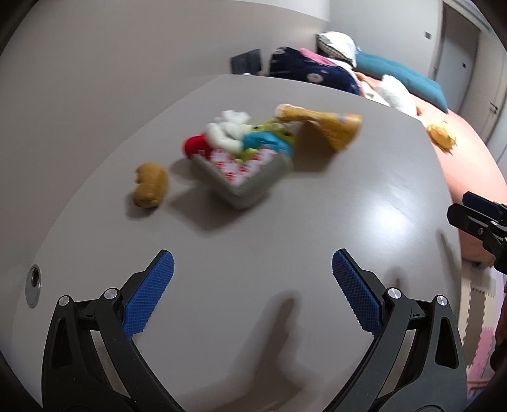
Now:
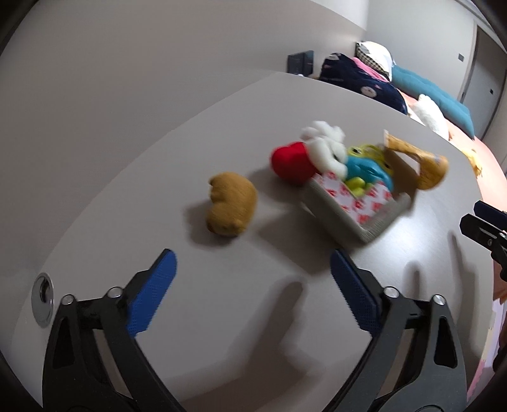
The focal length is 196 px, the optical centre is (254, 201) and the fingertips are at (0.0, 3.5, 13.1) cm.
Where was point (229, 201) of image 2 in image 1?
[144, 181]
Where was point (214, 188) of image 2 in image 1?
[138, 175]
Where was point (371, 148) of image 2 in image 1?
[275, 123]
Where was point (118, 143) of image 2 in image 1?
[84, 155]
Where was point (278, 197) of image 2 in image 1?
[191, 177]
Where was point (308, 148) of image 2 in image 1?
[204, 133]
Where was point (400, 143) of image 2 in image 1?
[295, 111]
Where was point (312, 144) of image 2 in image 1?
[206, 130]
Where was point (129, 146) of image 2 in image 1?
[92, 157]
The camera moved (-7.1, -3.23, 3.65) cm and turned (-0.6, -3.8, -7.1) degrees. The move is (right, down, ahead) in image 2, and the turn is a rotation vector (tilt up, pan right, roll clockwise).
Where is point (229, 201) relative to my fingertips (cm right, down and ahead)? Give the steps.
Same point in image 1: (144, 181)
Lens distortion: too large to triangulate
Estimated depth ≈ 13.1 cm
Right of the camera = (x − centre x) × depth ÷ focal length = (229 − 254) × 13.1 ÷ 196 = -1.7 cm
Down from the camera = (y − centre y) × depth ÷ focal length = (201 − 201) × 13.1 ÷ 196 = 0.0 cm
From the fingertips = (right, down, depth) − fingertips = (-1.7, 0.0, 13.1) − (0.0, 3.5, 13.1) = (-1.7, -3.5, 0.0) cm
Would the fingertips close on that exact spot? no
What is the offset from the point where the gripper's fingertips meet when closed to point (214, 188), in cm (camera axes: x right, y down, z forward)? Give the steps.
Same point in image 1: (138, 175)
Lens distortion: too large to triangulate
Estimated depth ≈ 13.8 cm
Right of the camera = (x − centre x) × depth ÷ focal length = (214 − 254) × 13.8 ÷ 196 = -2.8 cm
Down from the camera = (y − centre y) × depth ÷ focal length = (188 − 201) × 13.8 ÷ 196 = -0.9 cm
From the fingertips = (right, down, depth) − fingertips = (-2.8, -0.9, 13.8) − (0.0, 3.5, 13.1) = (-2.8, -4.4, 0.7) cm
Would the fingertips close on that exact spot? no
